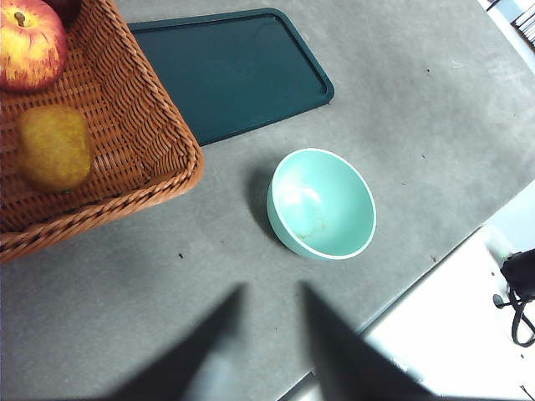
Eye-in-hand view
Q: After a vertical cut through the gripper's center, which piece, right or left, should I keep to get rid of the red-yellow apple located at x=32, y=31?
A: right
Q: To push the red-yellow apple off the farther of the photo's left and right edges, which side of it do I poke, left or right?
A: left
